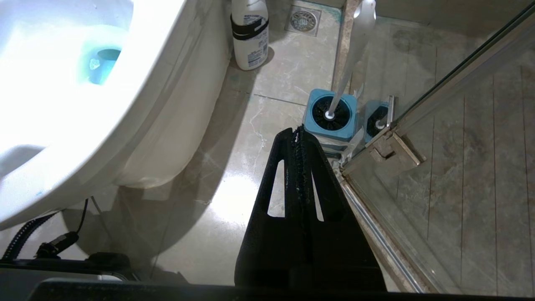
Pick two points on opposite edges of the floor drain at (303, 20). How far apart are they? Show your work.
Actual size ≈ 9.6 cm
Opposite edges: (288, 17), (318, 23)
Size in the image = sqrt((318 - 288)^2 + (23 - 17)^2) = 31 px
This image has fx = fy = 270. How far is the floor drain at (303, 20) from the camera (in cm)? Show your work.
Depth = focal length * actual size / size in the image = 270 * 9.6 / 31 = 83.6 cm
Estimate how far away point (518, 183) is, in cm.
68.4
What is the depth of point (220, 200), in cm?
67.1
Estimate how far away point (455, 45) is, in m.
0.80
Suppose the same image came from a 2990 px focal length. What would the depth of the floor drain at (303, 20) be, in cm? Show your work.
Depth = focal length * actual size / size in the image = 2990 * 9.6 / 31 = 925.9 cm
